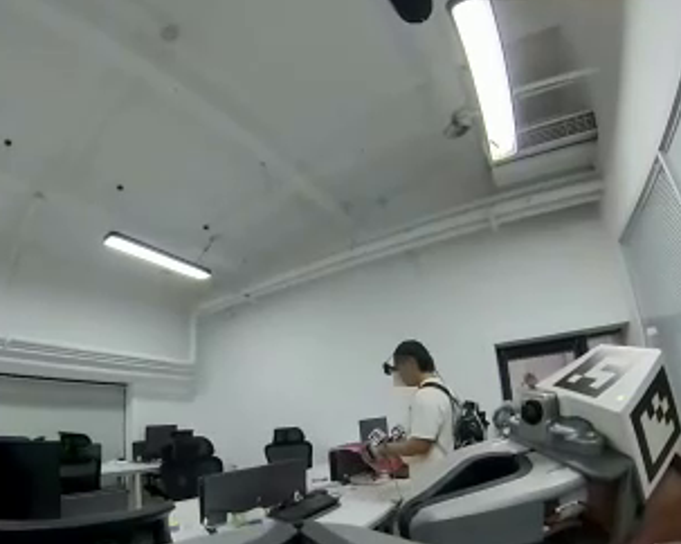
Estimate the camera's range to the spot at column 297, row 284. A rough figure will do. The camera sees the spot at column 297, row 284 at a depth of 165 inches.
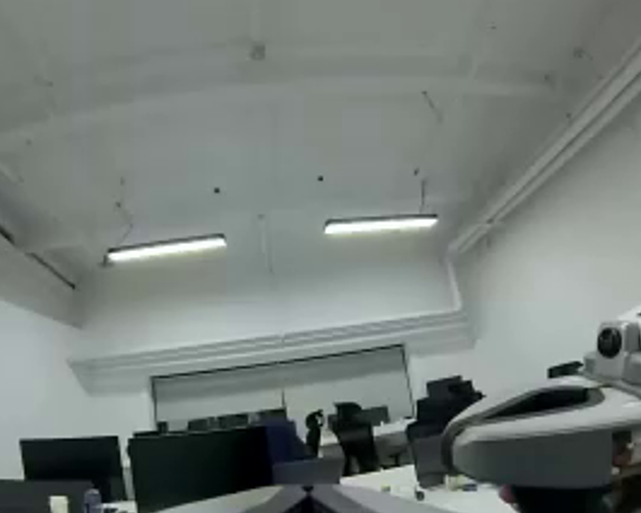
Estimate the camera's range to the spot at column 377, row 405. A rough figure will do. The camera sees the spot at column 377, row 405 at a depth of 187 inches.
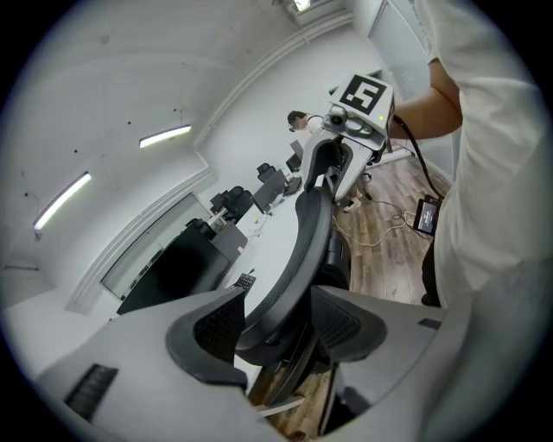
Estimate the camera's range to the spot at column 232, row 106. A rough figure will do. The camera sees the spot at column 232, row 106 at a depth of 98 inches.
